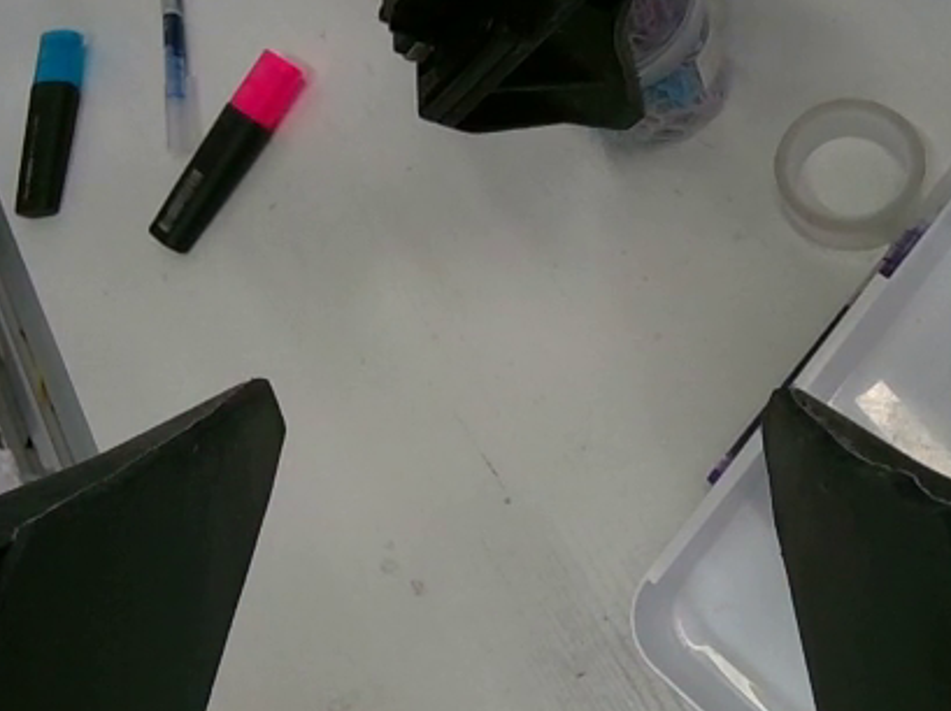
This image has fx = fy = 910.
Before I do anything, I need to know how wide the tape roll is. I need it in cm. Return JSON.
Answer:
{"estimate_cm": 5.1}
